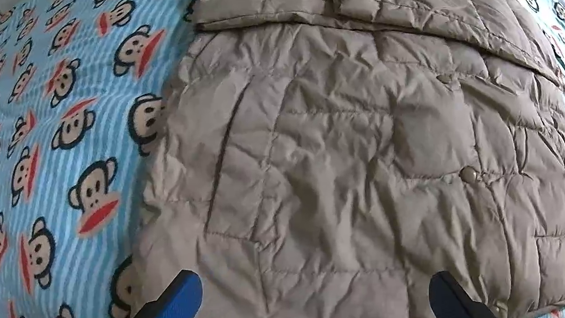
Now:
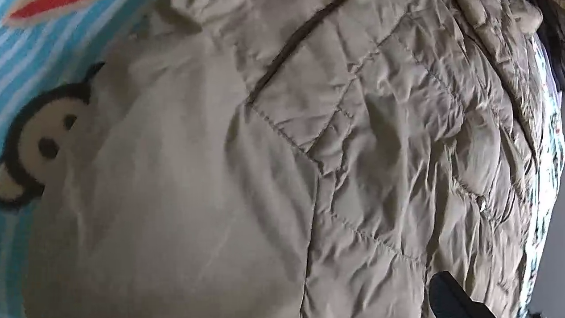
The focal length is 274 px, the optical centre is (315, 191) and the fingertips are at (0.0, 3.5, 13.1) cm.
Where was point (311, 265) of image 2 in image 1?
[267, 306]
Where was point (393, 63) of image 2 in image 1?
[293, 133]
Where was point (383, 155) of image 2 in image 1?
[305, 211]
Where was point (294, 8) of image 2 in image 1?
[205, 155]
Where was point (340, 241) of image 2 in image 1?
[283, 286]
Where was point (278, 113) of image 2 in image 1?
[222, 225]
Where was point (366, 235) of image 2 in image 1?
[309, 272]
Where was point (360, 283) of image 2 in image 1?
[315, 307]
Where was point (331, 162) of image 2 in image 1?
[266, 237]
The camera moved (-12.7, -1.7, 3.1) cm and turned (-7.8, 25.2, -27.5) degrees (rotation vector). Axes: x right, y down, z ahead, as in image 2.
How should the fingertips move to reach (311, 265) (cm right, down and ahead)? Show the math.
In image 1: (267, 306)
Lens distortion: small
Without the rotation = (267, 306) rotated by (7.8, -25.2, 27.5) degrees = (79, 214)
Disparity in x = 79 - 311 = -232 px
Pixels from centre = 79 - 315 = -236 px
Depth = (focal length * move right - pixels from centre * move ahead) / disparity = (274 * (-12.7) - (-236) * 3.1) / (-232) = (-3479.8 - (-731.6)) / (-232) = -2748.2 / (-232) = 11.8 cm
Right of the camera = (x - centre x) * depth / focal length = (311 - 315) * 11.8 / 274 = -0.2 cm
Down from the camera = (y - centre y) * depth / focal length = (265 - 191) * 11.8 / 274 = 3.2 cm
From the fingertips = (right, down, depth) - fingertips = (-0.2, 3.2, 11.8) - (0.0, 3.5, 13.1) = (-0.2, -0.3, -1.3) cm
Between the fingers? yes
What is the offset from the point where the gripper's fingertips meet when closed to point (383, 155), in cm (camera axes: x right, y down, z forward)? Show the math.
In image 1: (305, 211)
Lens distortion: small
Without the rotation = (305, 211) rotated by (7.8, -25.2, 27.5) degrees = (178, 135)
Disparity in x = 178 - 383 = -205 px
Pixels from centre = 178 - 315 = -137 px
Depth = (focal length * move right - pixels from centre * move ahead) / disparity = (274 * (-12.7) - (-137) * 3.1) / (-205) = (-3479.8 - (-424.7)) / (-205) = -3055.1 / (-205) = 14.9 cm
Right of the camera = (x - centre x) * depth / focal length = (383 - 315) * 14.9 / 274 = 3.7 cm
Down from the camera = (y - centre y) * depth / focal length = (155 - 191) * 14.9 / 274 = -2.0 cm
From the fingertips = (right, down, depth) - fingertips = (3.7, -2.0, 14.9) - (0.0, 3.5, 13.1) = (3.7, -5.5, 1.8) cm
Between the fingers? no
